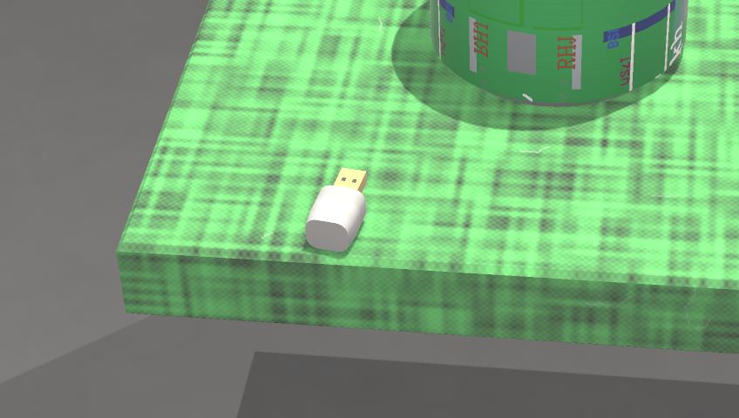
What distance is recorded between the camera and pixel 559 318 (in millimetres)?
622

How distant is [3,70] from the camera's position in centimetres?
182.8

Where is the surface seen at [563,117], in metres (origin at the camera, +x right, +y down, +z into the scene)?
(0.064, -0.031, 0.671)

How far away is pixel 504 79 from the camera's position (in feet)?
2.19

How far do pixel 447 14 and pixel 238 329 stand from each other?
2.943 feet

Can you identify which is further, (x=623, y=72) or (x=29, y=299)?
(x=29, y=299)

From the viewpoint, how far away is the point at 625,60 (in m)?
0.66

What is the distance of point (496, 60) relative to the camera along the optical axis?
0.66 metres

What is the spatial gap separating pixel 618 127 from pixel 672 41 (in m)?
0.04

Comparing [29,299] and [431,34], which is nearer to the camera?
[431,34]

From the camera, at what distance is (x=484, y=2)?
65.3cm

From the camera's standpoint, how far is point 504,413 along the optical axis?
1.46m

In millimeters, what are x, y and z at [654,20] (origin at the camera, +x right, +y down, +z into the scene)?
(93, -62, 660)

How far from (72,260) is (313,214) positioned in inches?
40.30

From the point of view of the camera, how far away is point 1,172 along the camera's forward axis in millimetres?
1711

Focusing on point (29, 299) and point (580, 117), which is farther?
point (29, 299)

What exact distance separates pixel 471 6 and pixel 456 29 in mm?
15
